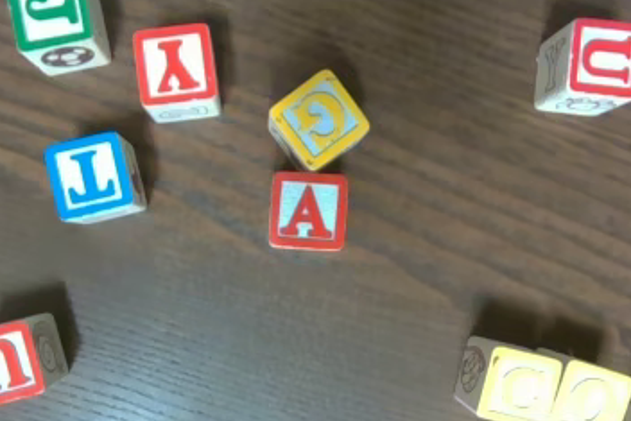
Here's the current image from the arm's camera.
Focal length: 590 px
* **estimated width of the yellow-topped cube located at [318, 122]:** 0.032 meters
